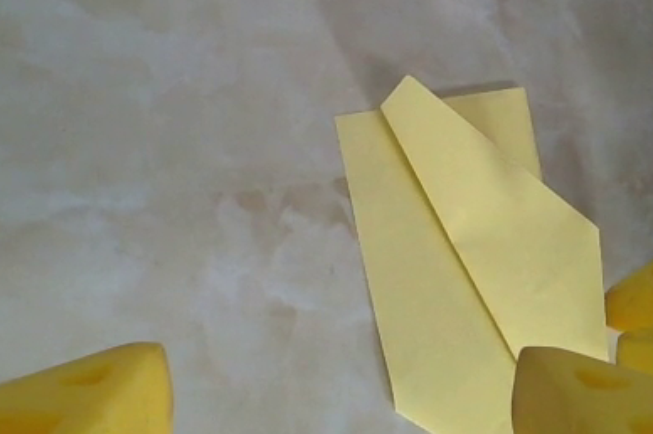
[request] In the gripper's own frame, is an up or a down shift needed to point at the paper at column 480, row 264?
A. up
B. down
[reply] B
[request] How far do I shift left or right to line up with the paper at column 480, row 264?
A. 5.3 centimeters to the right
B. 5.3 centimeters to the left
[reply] A
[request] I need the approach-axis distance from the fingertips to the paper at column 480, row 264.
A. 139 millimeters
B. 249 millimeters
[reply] A
